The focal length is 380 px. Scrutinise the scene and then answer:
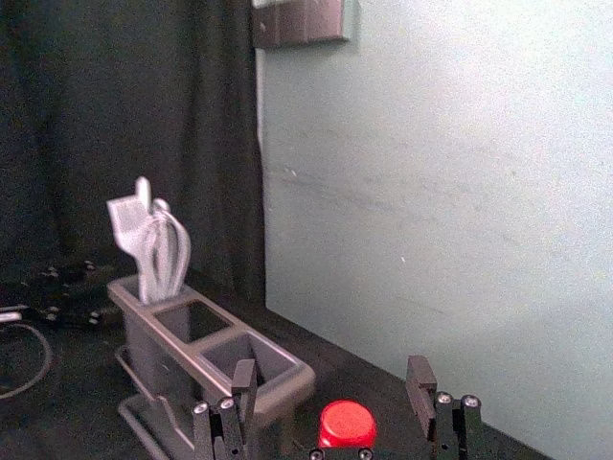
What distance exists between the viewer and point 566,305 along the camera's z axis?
620mm

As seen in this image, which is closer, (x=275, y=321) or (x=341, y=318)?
(x=275, y=321)

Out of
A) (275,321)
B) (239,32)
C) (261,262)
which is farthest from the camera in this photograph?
(261,262)

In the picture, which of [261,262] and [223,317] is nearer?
[223,317]

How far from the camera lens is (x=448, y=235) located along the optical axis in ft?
2.395

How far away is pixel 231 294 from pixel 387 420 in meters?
0.377

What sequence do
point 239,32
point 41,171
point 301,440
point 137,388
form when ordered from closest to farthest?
point 301,440, point 137,388, point 41,171, point 239,32

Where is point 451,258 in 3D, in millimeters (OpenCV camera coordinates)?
(285, 54, 735)

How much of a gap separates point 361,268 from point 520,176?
390 mm

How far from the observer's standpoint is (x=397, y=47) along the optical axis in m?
0.716

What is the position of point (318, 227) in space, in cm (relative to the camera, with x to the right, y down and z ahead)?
(3.2, -0.8, 94.9)

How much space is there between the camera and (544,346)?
0.657 meters

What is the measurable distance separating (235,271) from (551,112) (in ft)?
2.751

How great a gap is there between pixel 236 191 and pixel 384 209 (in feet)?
1.377

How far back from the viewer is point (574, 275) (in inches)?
23.80

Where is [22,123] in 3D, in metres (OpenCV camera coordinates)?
(-0.547, -0.208, 0.721)

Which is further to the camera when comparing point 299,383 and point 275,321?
point 275,321

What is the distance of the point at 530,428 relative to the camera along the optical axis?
70.3 cm

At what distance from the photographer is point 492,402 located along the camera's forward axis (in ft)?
2.432

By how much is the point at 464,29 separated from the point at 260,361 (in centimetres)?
63.3

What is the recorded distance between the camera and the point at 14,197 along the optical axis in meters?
0.745

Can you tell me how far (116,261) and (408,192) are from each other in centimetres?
66.0

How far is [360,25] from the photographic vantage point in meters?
0.755
